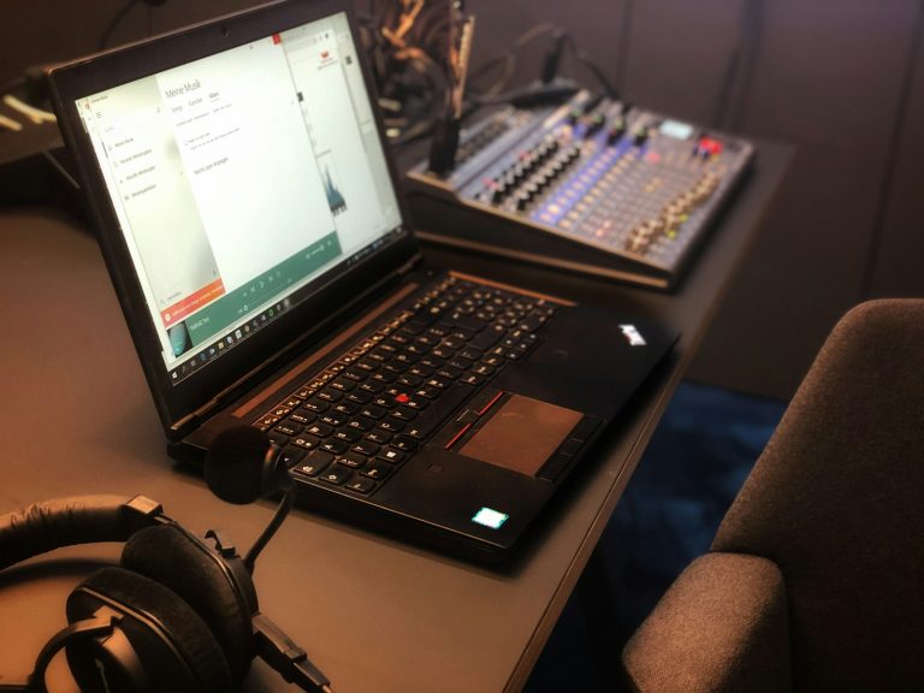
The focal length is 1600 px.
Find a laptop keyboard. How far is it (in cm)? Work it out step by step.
Position in the image: (401, 383)
Endpoints: (288, 465), (531, 296)
Size in pixels = √((531 - 288)² + (465 - 296)²) = 296 px
Actual size ≈ 22.9 cm
Distance = focal length × actual size / size in pixels = 1600 × 22.9 / 296 = 123.8 cm
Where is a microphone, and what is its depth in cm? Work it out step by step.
Position in the image: (243, 485)
Endpoints: (236, 427), (301, 687)
Size in pixels = √((301 - 236)² + (687 - 427)²) = 268 px
Actual size ≈ 16.2 cm
Distance = focal length × actual size / size in pixels = 1600 × 16.2 / 268 = 96.7 cm
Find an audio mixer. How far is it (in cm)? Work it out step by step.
Position in the image: (581, 188)
Endpoints: (408, 193), (738, 183)
Size in pixels = √((738 - 408)² + (193 - 183)²) = 330 px
Actual size ≈ 32.4 cm
Distance = focal length × actual size / size in pixels = 1600 × 32.4 / 330 = 157.1 cm
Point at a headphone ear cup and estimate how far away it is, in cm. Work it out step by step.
Position in the image: (197, 587)
Endpoints: (144, 529), (254, 653)
Size in pixels = √((254 - 144)² + (653 - 529)²) = 166 px
Actual size ≈ 10.0 cm
Distance = focal length × actual size / size in pixels = 1600 × 10.0 / 166 = 96.4 cm
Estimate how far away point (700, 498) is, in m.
2.271
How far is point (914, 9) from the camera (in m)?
2.201
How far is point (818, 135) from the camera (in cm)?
234.5
